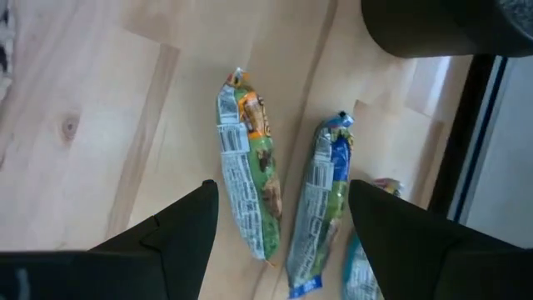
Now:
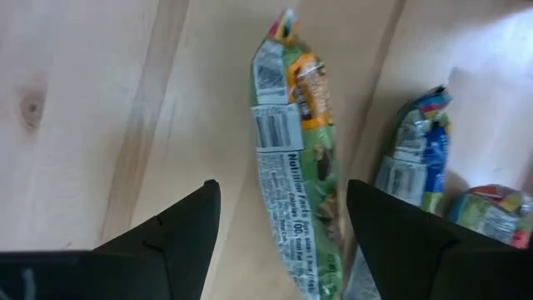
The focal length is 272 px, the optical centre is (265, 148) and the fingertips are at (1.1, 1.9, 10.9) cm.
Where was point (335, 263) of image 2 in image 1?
[274, 228]
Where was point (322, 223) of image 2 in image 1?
[264, 202]
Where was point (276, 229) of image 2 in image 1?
[235, 208]
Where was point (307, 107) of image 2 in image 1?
[251, 125]
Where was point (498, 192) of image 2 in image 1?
[384, 181]
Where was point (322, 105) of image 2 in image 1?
[262, 124]
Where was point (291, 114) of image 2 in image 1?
[242, 129]
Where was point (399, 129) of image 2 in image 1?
[317, 140]
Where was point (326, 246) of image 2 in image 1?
[267, 217]
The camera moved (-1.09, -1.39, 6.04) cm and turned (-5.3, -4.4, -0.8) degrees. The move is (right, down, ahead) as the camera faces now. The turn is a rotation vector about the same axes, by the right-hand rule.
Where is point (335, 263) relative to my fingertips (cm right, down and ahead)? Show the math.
In image 1: (274, 228)
Lens distortion: small
Corrected for the turn = (274, 228) rotated by (5.3, 4.4, 0.8) degrees = (294, 202)
Shift in y = 202 - 263 = -61 px
Pixels from centre = 202 - 148 = 54 px
Depth = (focal length * move down - pixels from centre * move ahead) / shift = (272 * (-1.39) - 54 * 6.04) / (-61) = (-378.08 - 326.16) / (-61) = -704.24 / (-61) = 11.5 cm
Right of the camera = (x - centre x) * depth / focal length = (335 - 265) * 11.5 / 272 = 3.0 cm
Down from the camera = (y - centre y) * depth / focal length = (263 - 148) * 11.5 / 272 = 4.9 cm
Offset = (right, down, depth) - fingertips = (3.0, 4.9, 11.5) - (1.1, 1.9, 10.9) = (1.9, 3.0, 0.6) cm
Would closing now pinch that exact spot? no
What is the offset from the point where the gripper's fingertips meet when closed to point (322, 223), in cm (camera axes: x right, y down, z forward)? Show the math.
In image 1: (264, 202)
Lens distortion: small
Corrected for the turn = (264, 202) rotated by (5.3, 4.4, 0.8) degrees = (284, 176)
Shift in y = 176 - 223 = -47 px
Pixels from centre = 176 - 148 = 28 px
Depth = (focal length * move down - pixels from centre * move ahead) / shift = (272 * (-1.39) - 28 * 6.04) / (-47) = (-378.08 - 169.12) / (-47) = -547.2 / (-47) = 11.6 cm
Right of the camera = (x - centre x) * depth / focal length = (322 - 265) * 11.6 / 272 = 2.4 cm
Down from the camera = (y - centre y) * depth / focal length = (223 - 148) * 11.6 / 272 = 3.2 cm
Offset = (right, down, depth) - fingertips = (2.4, 3.2, 11.6) - (1.1, 1.9, 10.9) = (1.3, 1.3, 0.7) cm
Would closing now pinch that exact spot? maybe
